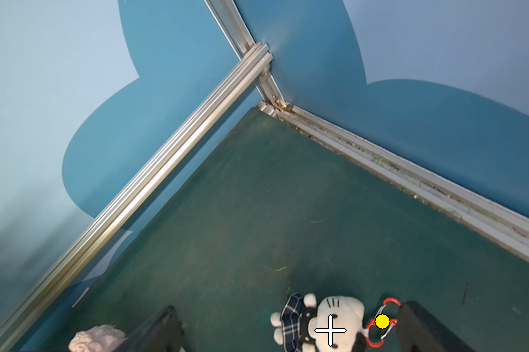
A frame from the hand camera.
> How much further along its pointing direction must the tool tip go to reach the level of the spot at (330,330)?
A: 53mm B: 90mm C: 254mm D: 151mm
B: 90mm
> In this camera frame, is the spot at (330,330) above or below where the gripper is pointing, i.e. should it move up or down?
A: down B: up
A: down
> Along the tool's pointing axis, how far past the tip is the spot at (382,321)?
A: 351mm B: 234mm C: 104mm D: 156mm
C: 104mm
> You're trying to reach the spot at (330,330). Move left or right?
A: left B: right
B: right
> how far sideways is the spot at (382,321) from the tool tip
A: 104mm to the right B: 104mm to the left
A: 104mm to the right
